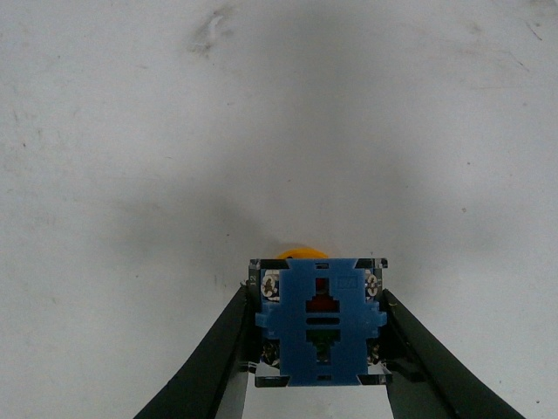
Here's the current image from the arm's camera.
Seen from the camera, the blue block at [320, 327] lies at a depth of 84 mm.
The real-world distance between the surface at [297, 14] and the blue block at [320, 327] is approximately 159 mm.
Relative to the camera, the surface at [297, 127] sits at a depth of 168 mm.
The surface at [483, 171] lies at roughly 165 mm from the camera.
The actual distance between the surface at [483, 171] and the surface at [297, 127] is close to 91 mm.
